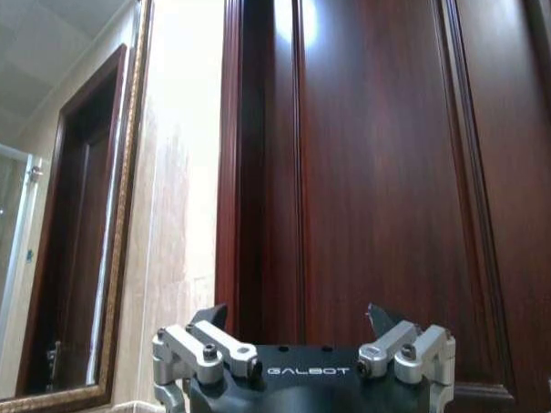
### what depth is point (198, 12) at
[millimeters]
About 1113 mm.

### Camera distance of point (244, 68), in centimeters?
I'd estimate 89.6 cm.

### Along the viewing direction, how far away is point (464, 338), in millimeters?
Depth: 508 mm.

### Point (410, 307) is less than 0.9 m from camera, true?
yes

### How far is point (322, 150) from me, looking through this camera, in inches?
Roughly 30.9 in from the viewpoint.

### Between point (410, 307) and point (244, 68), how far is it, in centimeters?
66.5 cm

